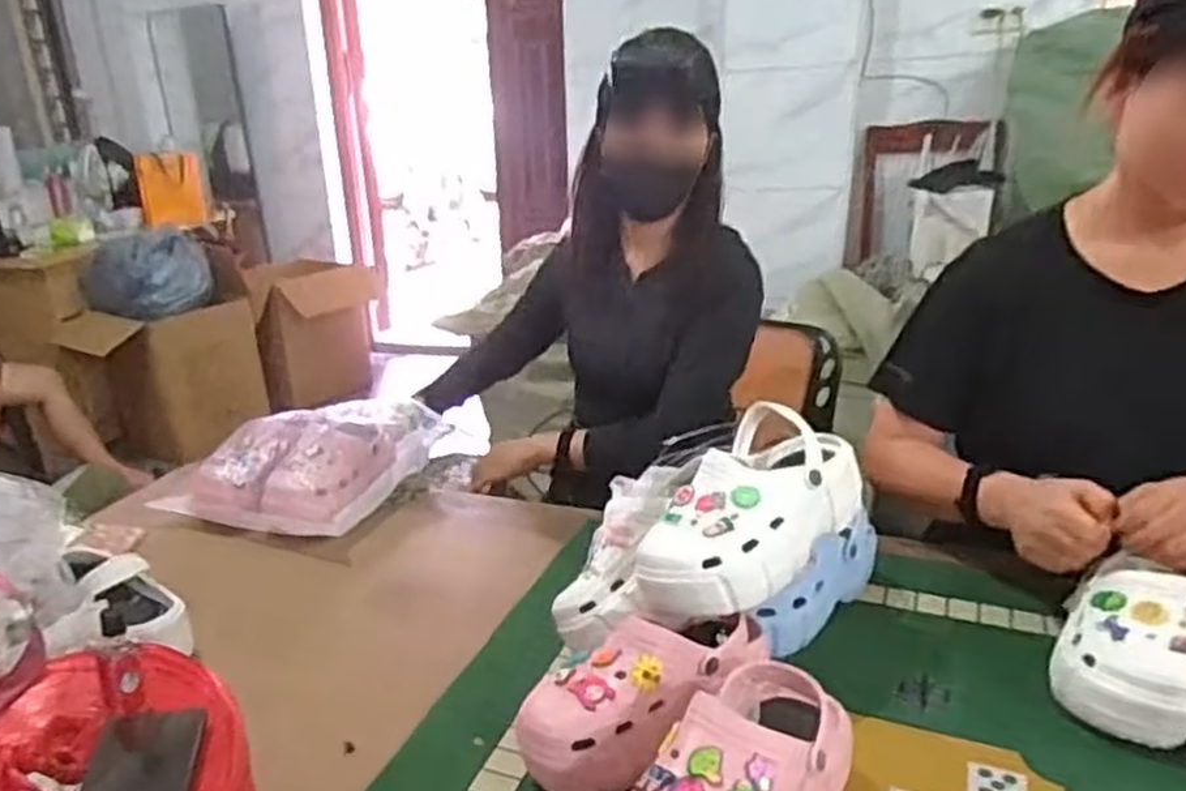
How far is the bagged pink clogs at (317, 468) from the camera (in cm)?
136.6
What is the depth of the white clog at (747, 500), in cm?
87.4
